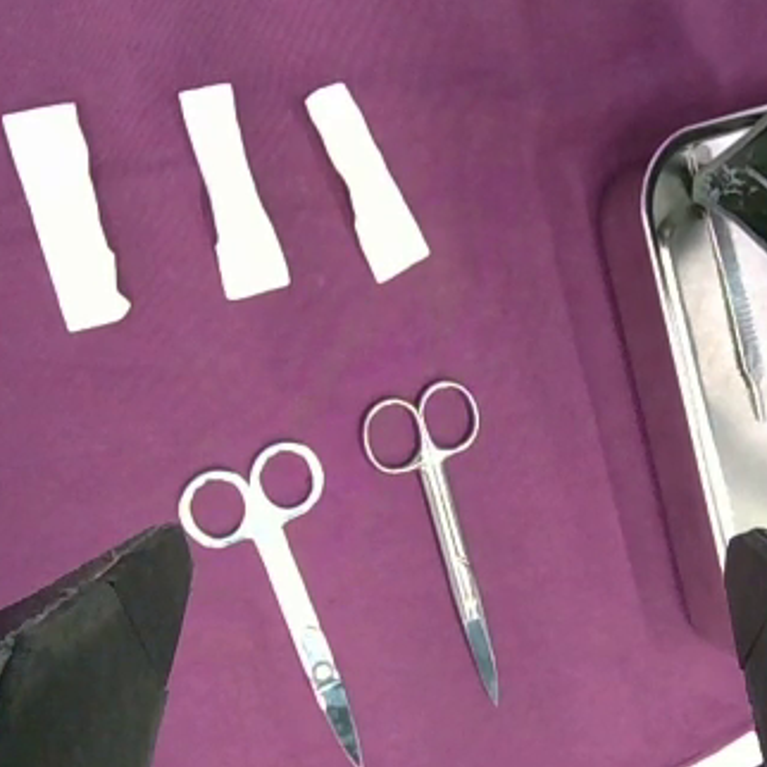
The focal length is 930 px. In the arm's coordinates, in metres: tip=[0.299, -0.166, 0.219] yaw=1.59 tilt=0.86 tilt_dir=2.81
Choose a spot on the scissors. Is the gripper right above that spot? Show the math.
Scissors: pixel (267, 518)
Where the gripper would land: (256, 450)
Gap right in the image ≈ 0.003 m
Gap up in the image ≈ -0.026 m
Image right, in the arm's axes = (cos(yaw), sin(yaw)) = (cos(1.59), sin(1.59)) = (-0.019, 1.000)
Image up, in the arm's axes = (-sin(yaw), cos(yaw)) = (-1.000, -0.019)
Move = gap right × image right + gap up × image up = 0.003 × (-0.019, 1.000) + (-0.026) × (-1.000, -0.019) = (0.026, 0.003) m
Target = tip + move = (0.299, -0.166) + (0.026, 0.003) = (0.325, -0.163) m
Length of the move = √(0.026² + 0.003²) = 0.026 m
Lined up (within 0.02 m)? 0.026 ≥ 0.02, so no
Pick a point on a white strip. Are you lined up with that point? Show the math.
White strip: pixel (46, 141)
Where the gripper would land: (256, 450)
Gap right in the image ≈ -0.067 m
Gap up in the image ≈ 0.103 m
Image right, in the arm's axes = (cos(yaw), sin(yaw)) = (cos(1.59), sin(1.59)) = (-0.019, 1.000)
Image up, in the arm's axes = (-sin(yaw), cos(yaw)) = (-1.000, -0.019)
Move = gap right × image right + gap up × image up = -0.067 × (-0.019, 1.000) + 0.103 × (-1.000, -0.019) = (-0.102, -0.069) m
Target = tip + move = (0.299, -0.166) + (-0.102, -0.069) = (0.197, -0.235) m
Length of the move = √((-0.102)² + (-0.069)²) = 0.123 m
Lined up (within 0.02 m)? 0.123 ≥ 0.02, so no
